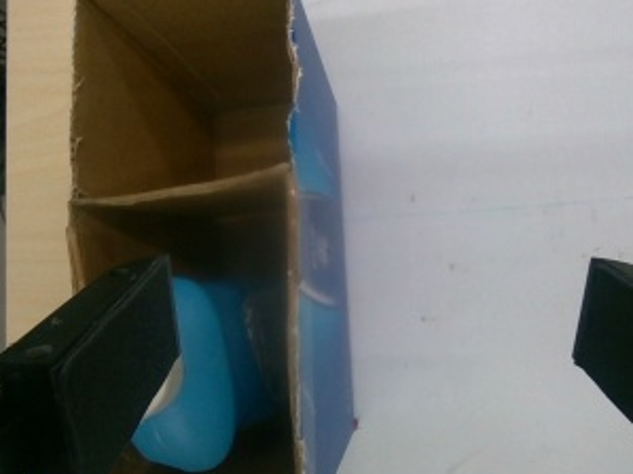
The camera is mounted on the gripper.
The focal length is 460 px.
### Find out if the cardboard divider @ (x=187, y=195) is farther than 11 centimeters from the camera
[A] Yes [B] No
A

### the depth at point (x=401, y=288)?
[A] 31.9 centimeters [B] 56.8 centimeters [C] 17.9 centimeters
A

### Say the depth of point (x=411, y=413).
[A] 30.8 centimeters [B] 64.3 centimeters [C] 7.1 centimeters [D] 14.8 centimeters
A

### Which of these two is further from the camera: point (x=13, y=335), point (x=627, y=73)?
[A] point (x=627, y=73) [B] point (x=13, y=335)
B

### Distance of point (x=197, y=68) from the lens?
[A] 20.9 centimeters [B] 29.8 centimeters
B

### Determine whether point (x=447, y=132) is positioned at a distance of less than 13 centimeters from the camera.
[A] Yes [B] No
B

